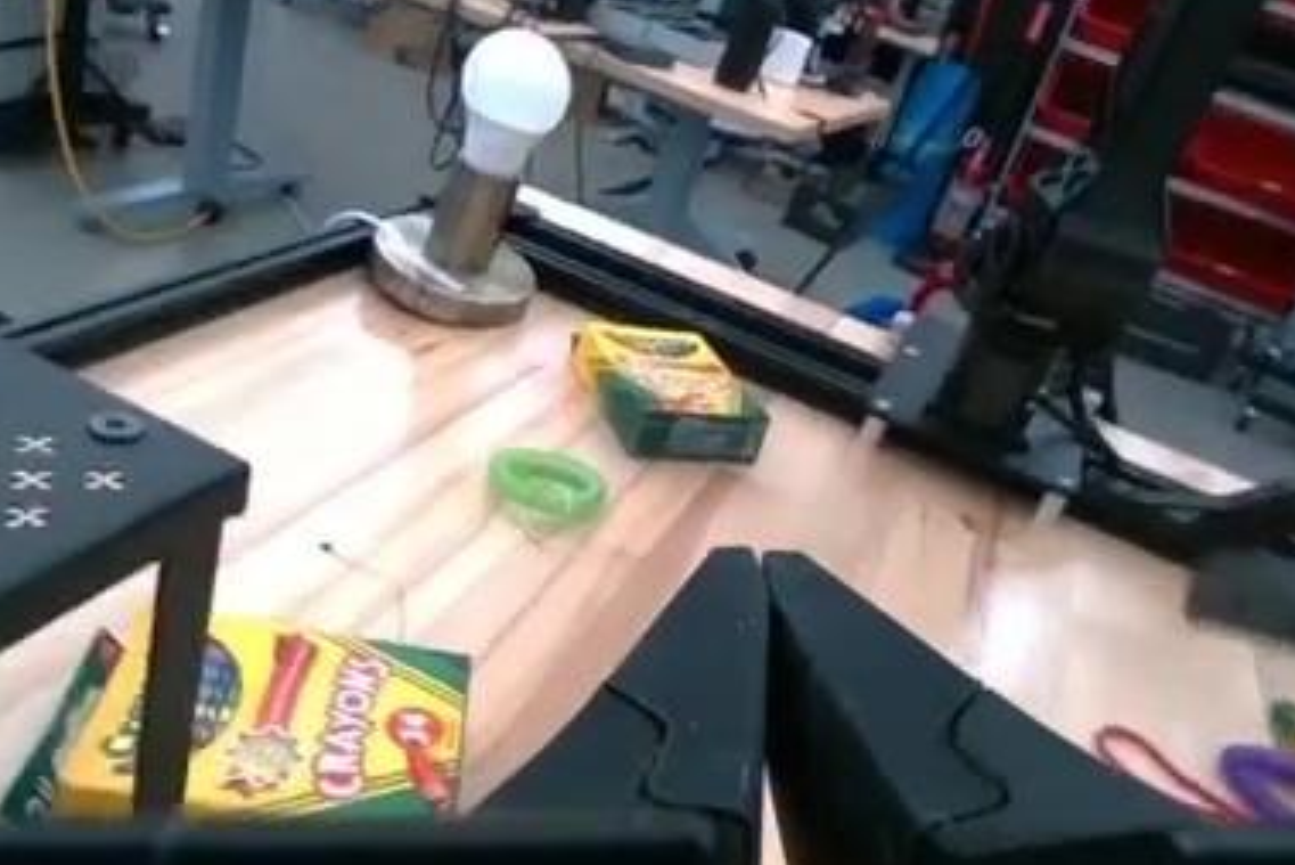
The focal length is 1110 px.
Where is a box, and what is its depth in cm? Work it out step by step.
Pixel: (678, 405)
Edges: (589, 387), (753, 398)
Size in pixels = √((753 − 589)² + (398 − 387)²) = 164 px
Actual size ≈ 8.5 cm
Distance from the camera = focal length × actual size / size in pixels = 1110 × 8.5 / 164 = 57.5 cm
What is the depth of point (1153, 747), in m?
0.45
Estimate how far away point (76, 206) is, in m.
2.54
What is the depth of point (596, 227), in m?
0.80
